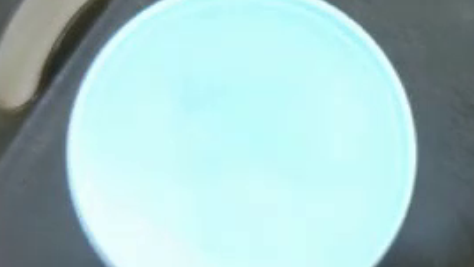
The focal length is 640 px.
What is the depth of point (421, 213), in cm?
26.2
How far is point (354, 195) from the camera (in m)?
0.209
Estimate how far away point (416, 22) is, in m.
0.269
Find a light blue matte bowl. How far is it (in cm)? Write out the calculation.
Position in the image: (241, 140)
Opposite edges: (68, 153), (414, 153)
Size in the image = 414 - 68 = 346 px
Real size ~ 11.3 cm
Distance from the camera = focal length * real size / size in the image = 640 * 11.3 / 346 = 20.9 cm
